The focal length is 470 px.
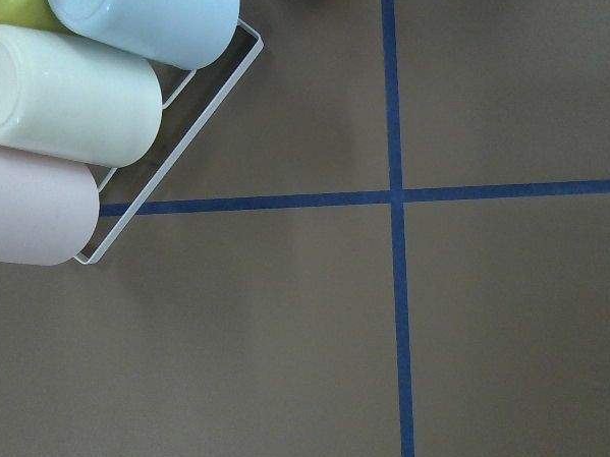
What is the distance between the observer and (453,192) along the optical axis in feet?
1.19

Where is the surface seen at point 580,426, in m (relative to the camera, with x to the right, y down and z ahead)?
(0.207, 0.149, 0.352)

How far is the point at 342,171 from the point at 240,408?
0.667 feet

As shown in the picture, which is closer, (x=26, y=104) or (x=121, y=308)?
(x=26, y=104)

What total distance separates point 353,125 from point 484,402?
0.768ft

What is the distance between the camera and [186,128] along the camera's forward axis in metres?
0.38

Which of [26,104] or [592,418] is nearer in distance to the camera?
[26,104]

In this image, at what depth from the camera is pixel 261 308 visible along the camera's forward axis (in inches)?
14.66

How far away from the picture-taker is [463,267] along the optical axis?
361 mm

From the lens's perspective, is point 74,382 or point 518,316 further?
point 74,382

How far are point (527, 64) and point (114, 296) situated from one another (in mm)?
369

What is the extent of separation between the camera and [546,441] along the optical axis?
354mm

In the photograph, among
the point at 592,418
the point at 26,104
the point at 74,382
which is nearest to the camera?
the point at 26,104

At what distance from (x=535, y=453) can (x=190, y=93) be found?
1.257ft

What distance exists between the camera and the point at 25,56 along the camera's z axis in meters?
0.22

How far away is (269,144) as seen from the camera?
0.37 m

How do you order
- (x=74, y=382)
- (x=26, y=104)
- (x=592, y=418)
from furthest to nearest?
(x=74, y=382)
(x=592, y=418)
(x=26, y=104)

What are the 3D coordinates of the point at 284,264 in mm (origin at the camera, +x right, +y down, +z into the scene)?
(-16, 28, 372)

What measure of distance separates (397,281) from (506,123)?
145 mm

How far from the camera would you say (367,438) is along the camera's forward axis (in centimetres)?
36.4

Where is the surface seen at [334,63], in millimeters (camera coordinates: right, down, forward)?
(23, -129, 371)

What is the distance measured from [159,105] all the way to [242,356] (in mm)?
199

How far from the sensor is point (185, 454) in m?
0.38
